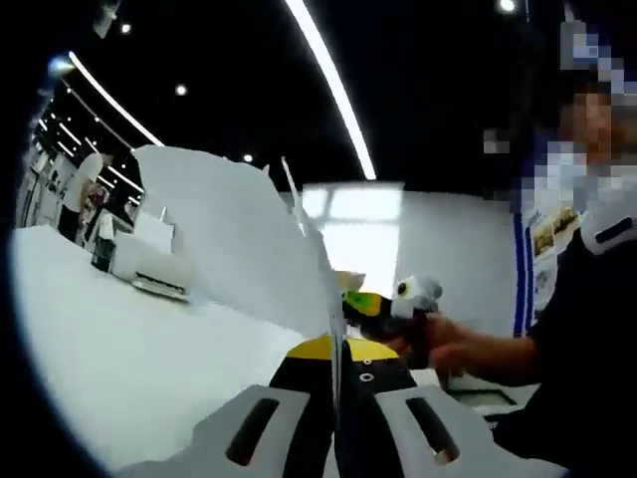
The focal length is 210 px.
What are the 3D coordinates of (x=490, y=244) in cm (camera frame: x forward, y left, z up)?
(212.4, -192.4, -5.9)

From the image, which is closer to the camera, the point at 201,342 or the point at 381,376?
the point at 381,376

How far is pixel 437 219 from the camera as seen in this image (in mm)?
2532

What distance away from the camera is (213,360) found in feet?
0.845

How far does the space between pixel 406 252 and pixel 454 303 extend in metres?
0.878

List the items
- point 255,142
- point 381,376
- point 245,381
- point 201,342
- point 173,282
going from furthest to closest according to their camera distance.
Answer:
point 255,142 → point 173,282 → point 201,342 → point 245,381 → point 381,376

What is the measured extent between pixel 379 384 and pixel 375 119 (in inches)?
106.32

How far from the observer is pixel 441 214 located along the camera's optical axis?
8.312 ft

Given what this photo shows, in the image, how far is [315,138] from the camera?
2772 millimetres

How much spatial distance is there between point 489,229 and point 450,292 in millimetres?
986

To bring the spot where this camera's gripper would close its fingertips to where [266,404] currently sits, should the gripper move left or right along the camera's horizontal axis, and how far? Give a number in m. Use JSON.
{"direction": "left", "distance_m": 0.020}

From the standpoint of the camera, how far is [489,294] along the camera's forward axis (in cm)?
192.8

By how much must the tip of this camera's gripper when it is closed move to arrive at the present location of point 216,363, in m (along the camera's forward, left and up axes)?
(0.128, 0.191, -0.149)

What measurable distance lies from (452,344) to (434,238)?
8.051 ft

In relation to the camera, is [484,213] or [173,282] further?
[484,213]

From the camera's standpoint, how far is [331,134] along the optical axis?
2656mm

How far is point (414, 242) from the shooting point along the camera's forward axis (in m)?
2.538

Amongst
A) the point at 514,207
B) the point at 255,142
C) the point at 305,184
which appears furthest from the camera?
the point at 305,184

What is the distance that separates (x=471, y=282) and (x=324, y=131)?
8.881 ft

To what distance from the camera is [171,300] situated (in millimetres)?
527

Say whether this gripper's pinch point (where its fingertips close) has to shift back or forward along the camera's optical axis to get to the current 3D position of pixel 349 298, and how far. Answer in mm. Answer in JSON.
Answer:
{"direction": "forward", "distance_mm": 139}

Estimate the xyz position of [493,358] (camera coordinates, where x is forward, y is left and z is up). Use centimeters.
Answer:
(21.9, -24.3, -18.4)

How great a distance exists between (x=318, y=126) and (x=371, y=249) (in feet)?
5.952

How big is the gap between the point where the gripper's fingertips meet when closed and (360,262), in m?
2.610

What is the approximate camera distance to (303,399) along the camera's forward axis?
0.052m

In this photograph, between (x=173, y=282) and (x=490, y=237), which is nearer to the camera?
(x=173, y=282)

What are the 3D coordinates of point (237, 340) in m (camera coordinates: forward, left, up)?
(0.434, 0.245, -0.247)
